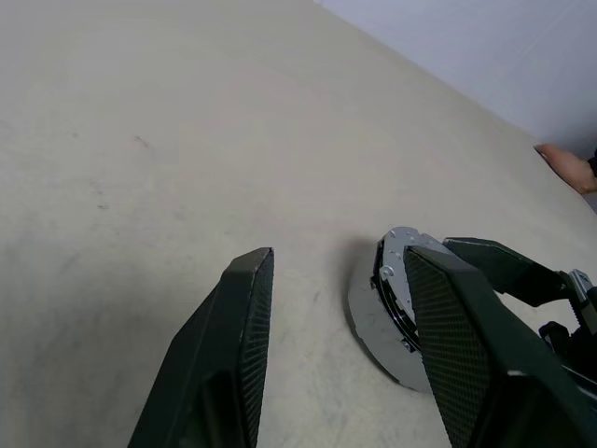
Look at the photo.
[request] So which is further, point (556,81) or point (94,266)?
[reply] point (556,81)
[request] Find the distance between point (270,211) and the camera. Use millimetres. Roughly is fine. Just the number.
[reply] 210
[request] What's the spatial distance between point (150,273) and point (94,266)? Use millimetres. Roughly is fine. Just the number.
[reply] 20
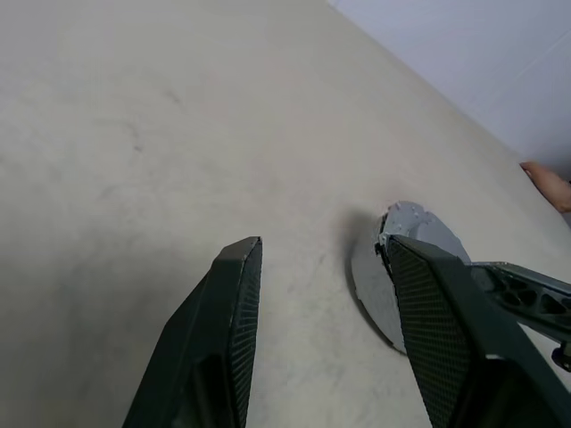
[request] So which is further, point (356,318) or point (235,306)?
[reply] point (356,318)
[request] Find the distance between point (525,167) and the camera. Use millimetres. Roughly is fine. Just the number.
[reply] 810
[request] What's the spatial distance between point (525,167) and point (87,413)? Use millimetres. Roughly is fine. Just the number.
[reply] 954
